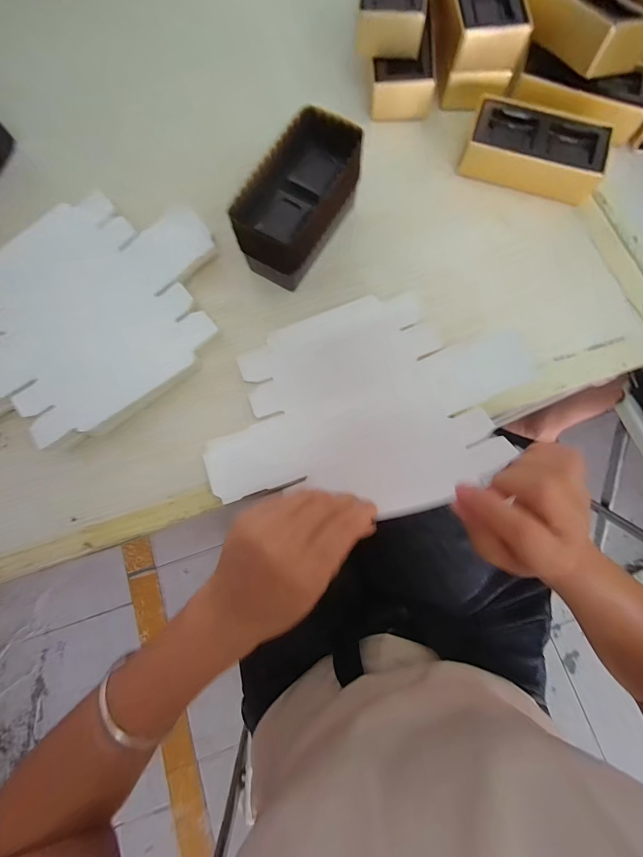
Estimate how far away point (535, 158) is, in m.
0.303
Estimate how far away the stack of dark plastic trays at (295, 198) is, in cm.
29.2
